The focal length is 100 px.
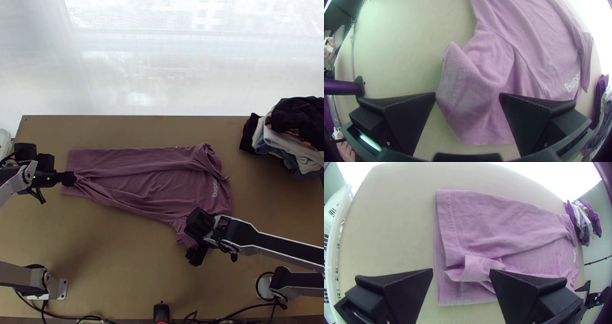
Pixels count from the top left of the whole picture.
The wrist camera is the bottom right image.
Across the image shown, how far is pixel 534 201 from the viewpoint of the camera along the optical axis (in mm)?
242

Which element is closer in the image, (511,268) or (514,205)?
(511,268)

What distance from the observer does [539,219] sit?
0.717 feet

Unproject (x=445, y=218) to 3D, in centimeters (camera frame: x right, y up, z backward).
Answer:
(-2.6, 4.3, -16.4)

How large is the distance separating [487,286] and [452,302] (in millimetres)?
59

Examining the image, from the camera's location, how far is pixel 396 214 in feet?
0.50

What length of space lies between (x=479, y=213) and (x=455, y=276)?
0.12 meters

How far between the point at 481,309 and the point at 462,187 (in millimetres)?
233

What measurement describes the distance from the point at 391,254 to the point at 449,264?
0.09 meters

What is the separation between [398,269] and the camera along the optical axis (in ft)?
0.43

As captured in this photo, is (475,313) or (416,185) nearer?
(475,313)

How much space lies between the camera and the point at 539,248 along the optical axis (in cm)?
19.4

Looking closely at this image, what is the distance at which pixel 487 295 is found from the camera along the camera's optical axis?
5.76 inches

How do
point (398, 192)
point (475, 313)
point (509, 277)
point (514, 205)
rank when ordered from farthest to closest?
point (514, 205) > point (398, 192) > point (475, 313) > point (509, 277)

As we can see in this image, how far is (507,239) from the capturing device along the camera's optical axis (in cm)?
16.9

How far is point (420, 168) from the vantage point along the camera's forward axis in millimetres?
190

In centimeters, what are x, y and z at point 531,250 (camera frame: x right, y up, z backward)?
(15.5, -1.2, -18.8)
